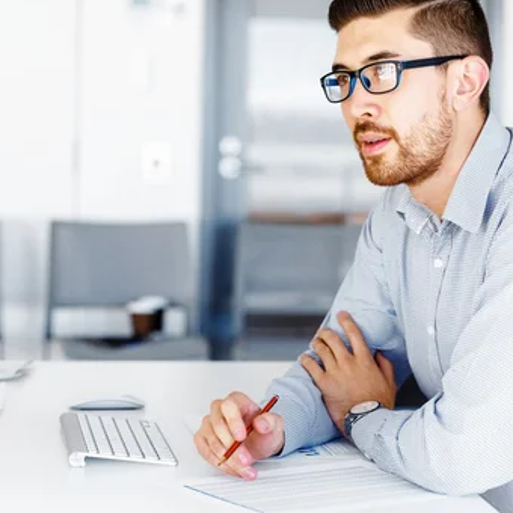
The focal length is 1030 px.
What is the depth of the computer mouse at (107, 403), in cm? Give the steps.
Opposite edges: (70, 405), (145, 404)
Actual size ≈ 12.6 cm
Apparent size = √((145 - 70)² + (405 - 404)²) = 75 px
Distance from the camera = focal length × actual size / apparent size = 1030 × 12.6 / 75 = 173.0 cm
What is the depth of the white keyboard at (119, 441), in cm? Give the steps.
Opposite edges: (63, 439), (166, 438)
Actual size ≈ 15.2 cm
Apparent size = √((166 - 63)² + (439 - 438)²) = 103 px
Distance from the camera = focal length × actual size / apparent size = 1030 × 15.2 / 103 = 152.0 cm
